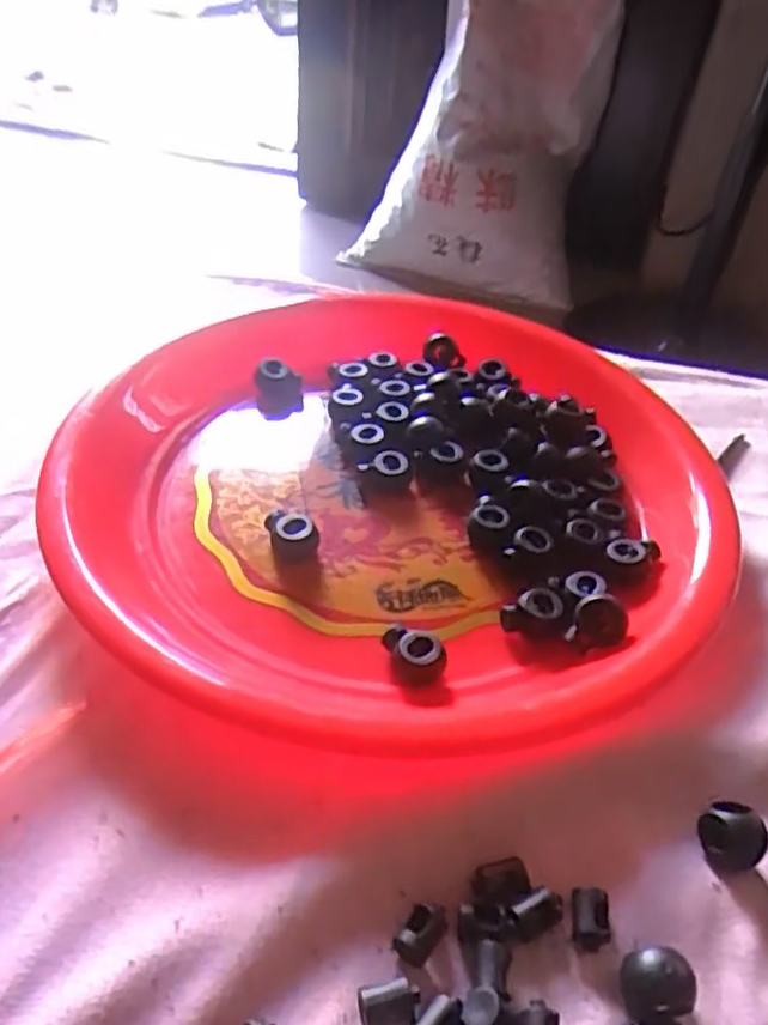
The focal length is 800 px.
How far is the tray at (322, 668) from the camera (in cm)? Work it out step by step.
Endpoints: (35, 528), (740, 528)
Actual size: about 28.3 cm
Size in pixels = 740 - 35 = 705 px
Depth = focal length * actual size / size in pixels = 800 * 28.3 / 705 = 32.1 cm
